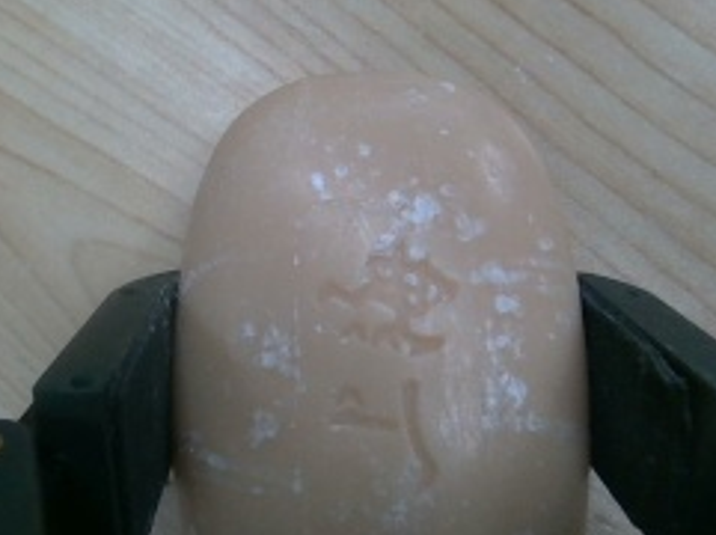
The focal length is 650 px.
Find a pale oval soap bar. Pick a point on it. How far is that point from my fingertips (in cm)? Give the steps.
Where the fingertips would meet: pixel (373, 322), depth ~ 11.2 cm
Pale oval soap bar: pixel (381, 367), depth ~ 6.8 cm
Forward = object depth - fingertip depth = 6.8 - 11.2 = -4.4 cm
Right of the fingertips ~ -0.3 cm
Down from the fingertips ~ 0.2 cm
Total distance = sqrt(forward**2 + right**2 + down**2) = sqrt((-4.4)**2 + (-0.3)**2 + 0.2**2) = 4.4 cm
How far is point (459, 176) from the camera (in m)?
0.074
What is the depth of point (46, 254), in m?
0.111
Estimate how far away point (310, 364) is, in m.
0.069
